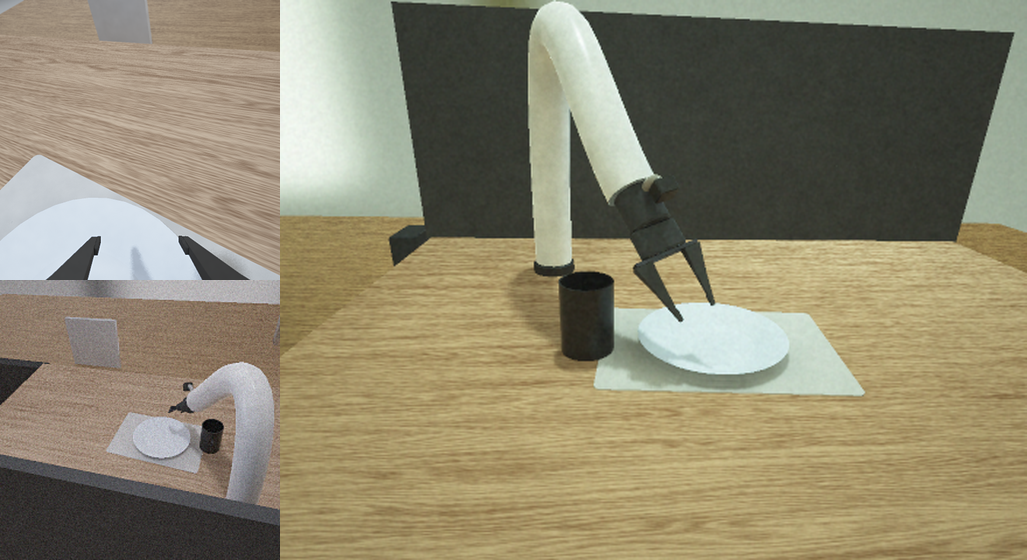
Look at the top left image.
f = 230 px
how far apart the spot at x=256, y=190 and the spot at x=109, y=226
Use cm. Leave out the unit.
16.6

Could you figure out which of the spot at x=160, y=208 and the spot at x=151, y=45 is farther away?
spot at x=151, y=45

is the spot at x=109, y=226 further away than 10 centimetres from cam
Yes.

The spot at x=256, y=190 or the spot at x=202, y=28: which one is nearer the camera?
spot at x=256, y=190

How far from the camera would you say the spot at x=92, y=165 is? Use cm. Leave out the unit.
31.7

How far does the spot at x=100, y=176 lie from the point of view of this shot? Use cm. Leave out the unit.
30.3

